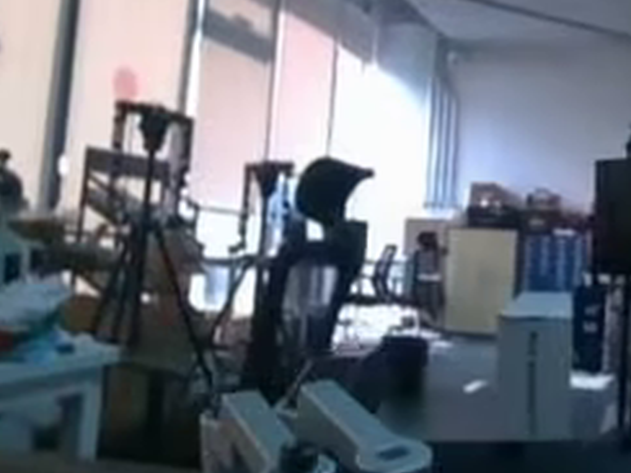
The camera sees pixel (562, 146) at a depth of 789 centimeters.
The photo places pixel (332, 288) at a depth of 230 centimeters.
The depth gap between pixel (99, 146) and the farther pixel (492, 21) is 203 centimeters.
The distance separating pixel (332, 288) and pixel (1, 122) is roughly 358 centimeters.
